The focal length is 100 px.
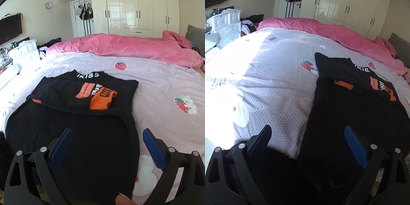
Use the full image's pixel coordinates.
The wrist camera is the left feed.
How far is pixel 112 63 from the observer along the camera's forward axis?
0.46 m

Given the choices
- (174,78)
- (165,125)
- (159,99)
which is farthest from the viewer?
(174,78)

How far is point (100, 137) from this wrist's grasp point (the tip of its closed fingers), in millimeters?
64

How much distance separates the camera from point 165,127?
0.18 m

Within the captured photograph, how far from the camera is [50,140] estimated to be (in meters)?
0.18

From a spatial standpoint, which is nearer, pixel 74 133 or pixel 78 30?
pixel 74 133

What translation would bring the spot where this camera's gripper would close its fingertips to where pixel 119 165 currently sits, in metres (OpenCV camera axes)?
(0.019, 0.068, 0.008)

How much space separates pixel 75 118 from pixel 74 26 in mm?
3767

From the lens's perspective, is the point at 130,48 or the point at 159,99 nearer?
the point at 159,99

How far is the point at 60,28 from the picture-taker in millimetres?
2077

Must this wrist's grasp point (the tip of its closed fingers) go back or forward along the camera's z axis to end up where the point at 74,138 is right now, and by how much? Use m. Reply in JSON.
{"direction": "forward", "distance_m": 0.057}

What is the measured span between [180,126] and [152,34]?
9.060ft

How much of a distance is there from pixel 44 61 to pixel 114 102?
2.726 ft

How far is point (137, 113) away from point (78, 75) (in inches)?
11.34

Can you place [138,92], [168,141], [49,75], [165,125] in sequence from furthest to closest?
[49,75], [138,92], [165,125], [168,141]

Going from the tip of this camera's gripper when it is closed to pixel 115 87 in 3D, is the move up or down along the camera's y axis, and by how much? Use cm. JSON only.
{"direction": "up", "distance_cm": 8.3}

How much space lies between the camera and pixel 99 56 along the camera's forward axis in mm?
571

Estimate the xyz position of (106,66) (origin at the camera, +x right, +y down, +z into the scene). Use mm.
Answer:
(16, -174, 444)

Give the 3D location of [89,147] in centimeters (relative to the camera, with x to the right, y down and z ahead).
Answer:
(-2.5, 8.5, 16.9)

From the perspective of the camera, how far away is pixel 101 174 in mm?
129

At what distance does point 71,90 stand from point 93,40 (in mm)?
538

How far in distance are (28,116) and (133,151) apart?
307 millimetres

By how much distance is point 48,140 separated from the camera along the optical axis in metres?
0.18

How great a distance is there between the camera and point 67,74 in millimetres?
392

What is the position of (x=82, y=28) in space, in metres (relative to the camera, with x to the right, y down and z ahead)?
(-0.739, -2.605, 2.636)

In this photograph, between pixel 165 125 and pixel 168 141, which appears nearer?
pixel 168 141

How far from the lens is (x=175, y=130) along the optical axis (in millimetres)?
171
